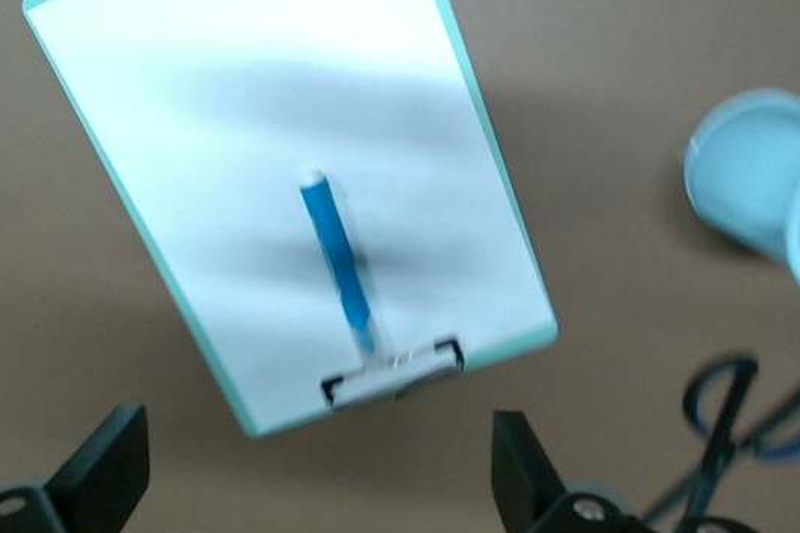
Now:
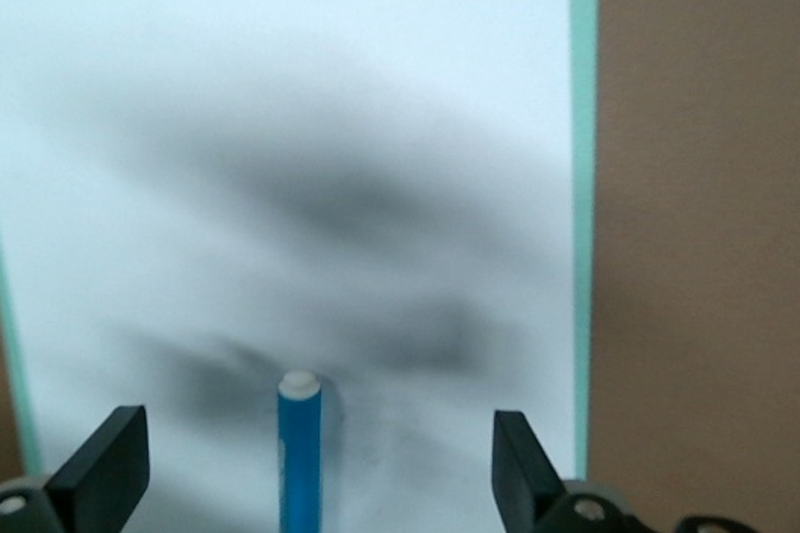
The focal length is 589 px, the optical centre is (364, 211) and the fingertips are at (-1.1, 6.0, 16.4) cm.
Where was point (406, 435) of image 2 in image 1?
[388, 192]
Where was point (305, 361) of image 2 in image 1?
[310, 164]
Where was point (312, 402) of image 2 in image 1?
[322, 187]
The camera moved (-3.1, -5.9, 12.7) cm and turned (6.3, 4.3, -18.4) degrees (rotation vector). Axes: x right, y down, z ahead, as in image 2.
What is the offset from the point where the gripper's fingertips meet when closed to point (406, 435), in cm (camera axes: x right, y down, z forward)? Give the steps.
Match in image 1: (388, 192)
Lens distortion: small
Corrected for the turn = (388, 192) rotated by (-6.3, -4.3, 18.4) degrees = (339, 257)
Disparity in y = 257 − 435 = -178 px
Pixels from centre = 257 − 211 = 46 px
Depth = (focal length × move down − pixels from centre × move ahead) / disparity = (589 × (-5.9) − 46 × 12.7) / (-178) = (-3475.1 − 584.2) / (-178) = -4059.3 / (-178) = 22.8 cm
Right of the camera = (x − centre x) × depth / focal length = (406 − 364) × 22.8 / 589 = 1.6 cm
Down from the camera = (y − centre y) × depth / focal length = (435 − 211) × 22.8 / 589 = 8.7 cm
From the fingertips = (right, down, depth) − fingertips = (1.6, 8.7, 22.8) − (-1.1, 6.0, 16.4) = (2.7, 2.7, 6.4) cm
Between the fingers? no
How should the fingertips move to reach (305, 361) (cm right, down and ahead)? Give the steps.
Match in image 1: (310, 164)
Lens distortion: small
Corrected for the turn = (310, 164) rotated by (-6.3, -4.3, 18.4) degrees = (273, 206)
Disparity in y = 206 − 361 = -155 px
Pixels from centre = 206 − 211 = -5 px
Depth = (focal length × move down − pixels from centre × move ahead) / disparity = (589 × (-5.9) − (-5) × 12.7) / (-155) = (-3475.1 − (-63.5)) / (-155) = -3411.6 / (-155) = 22.0 cm
Right of the camera = (x − centre x) × depth / focal length = (305 − 364) × 22.0 / 589 = -2.2 cm
Down from the camera = (y − centre y) × depth / focal length = (361 − 211) × 22.0 / 589 = 5.6 cm
From the fingertips = (right, down, depth) − fingertips = (-2.2, 5.6, 22.0) − (-1.1, 6.0, 16.4) = (-1.1, -0.4, 5.6) cm
Between the fingers? no
